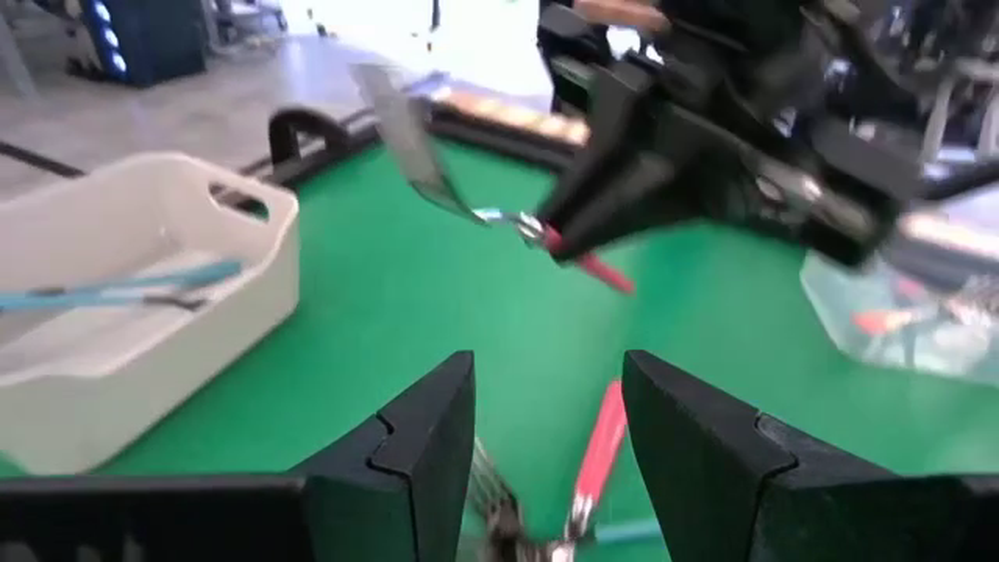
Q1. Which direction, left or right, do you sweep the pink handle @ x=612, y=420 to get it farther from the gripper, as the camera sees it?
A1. right

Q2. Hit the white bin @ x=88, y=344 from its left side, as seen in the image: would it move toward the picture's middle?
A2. yes

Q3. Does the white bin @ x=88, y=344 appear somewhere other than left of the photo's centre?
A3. no

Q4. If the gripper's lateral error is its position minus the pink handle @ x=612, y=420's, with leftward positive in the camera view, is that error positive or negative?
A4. positive

